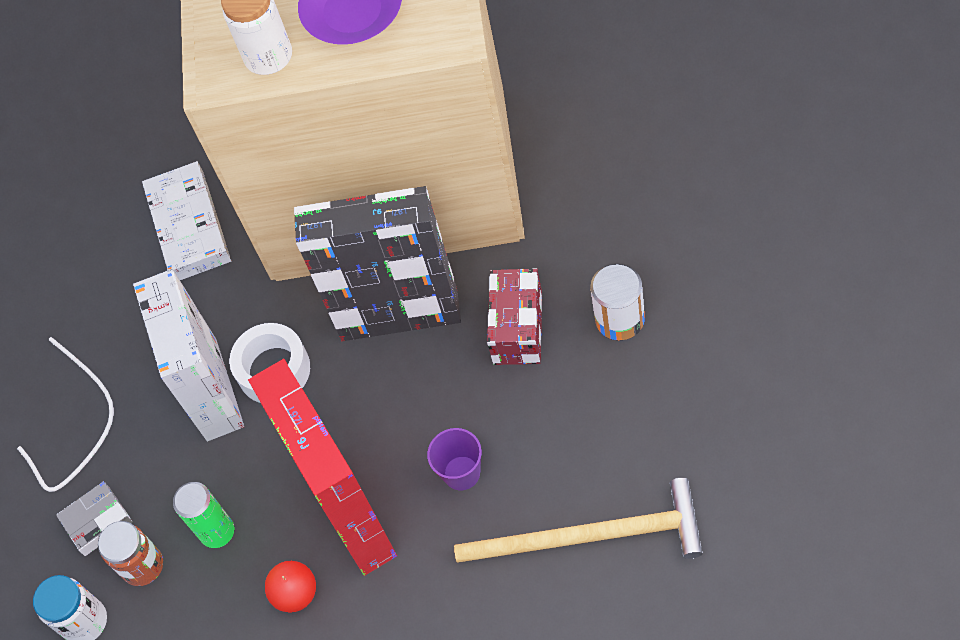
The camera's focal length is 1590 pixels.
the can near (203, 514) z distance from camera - 2.18 m
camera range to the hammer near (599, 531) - 2.20 m
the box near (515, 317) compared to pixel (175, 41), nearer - the box near (515, 317)
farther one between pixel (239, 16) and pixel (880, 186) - pixel (880, 186)
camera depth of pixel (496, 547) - 2.21 m
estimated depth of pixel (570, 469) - 2.28 m
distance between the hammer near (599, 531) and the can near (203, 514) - 0.55 m
